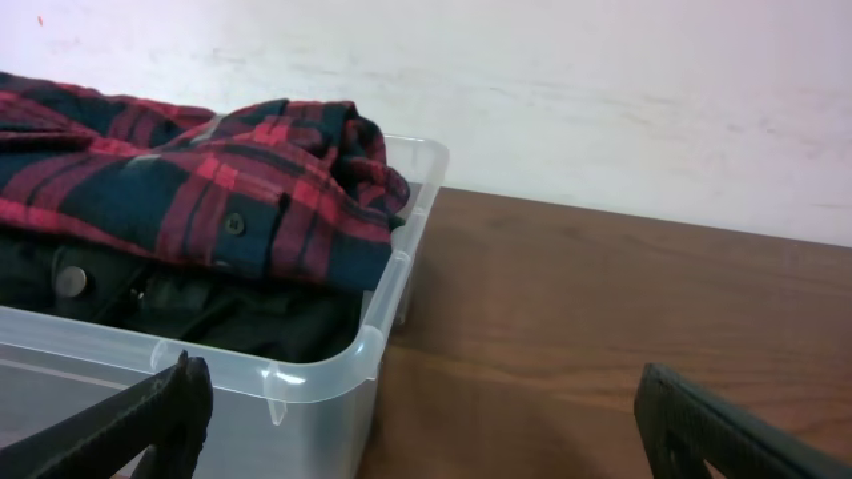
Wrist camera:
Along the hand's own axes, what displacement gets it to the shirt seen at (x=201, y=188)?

10.7 centimetres left, 0.6 centimetres up and 12.7 centimetres forward

